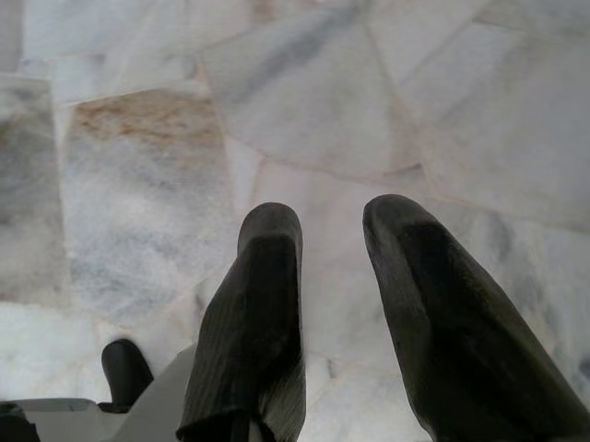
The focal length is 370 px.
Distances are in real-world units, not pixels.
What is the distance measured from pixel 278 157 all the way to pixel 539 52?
60.8 centimetres

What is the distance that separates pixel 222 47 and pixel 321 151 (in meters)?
0.274

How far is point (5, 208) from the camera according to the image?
0.694 metres

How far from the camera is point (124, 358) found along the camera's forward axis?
2.088 feet

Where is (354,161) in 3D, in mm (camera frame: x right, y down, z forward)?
(104, -104, 669)

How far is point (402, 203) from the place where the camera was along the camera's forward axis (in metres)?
0.090

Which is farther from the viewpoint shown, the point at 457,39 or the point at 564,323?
the point at 457,39

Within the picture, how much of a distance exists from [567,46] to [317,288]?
2.495 ft

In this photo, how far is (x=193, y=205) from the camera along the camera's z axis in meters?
0.673

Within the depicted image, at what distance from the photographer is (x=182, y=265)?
0.666m

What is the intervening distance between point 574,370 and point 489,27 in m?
0.663

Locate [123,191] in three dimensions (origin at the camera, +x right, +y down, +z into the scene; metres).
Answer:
(-0.318, -0.050, 0.683)

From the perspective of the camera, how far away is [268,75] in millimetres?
688

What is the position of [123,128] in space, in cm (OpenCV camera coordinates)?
(-32.5, -17.1, 69.3)

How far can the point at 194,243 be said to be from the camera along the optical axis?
0.668 m

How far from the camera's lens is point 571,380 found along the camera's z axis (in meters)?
0.634

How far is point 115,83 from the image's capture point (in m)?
0.701

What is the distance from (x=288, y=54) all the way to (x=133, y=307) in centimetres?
54.2

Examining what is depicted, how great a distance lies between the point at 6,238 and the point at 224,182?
1.386 ft
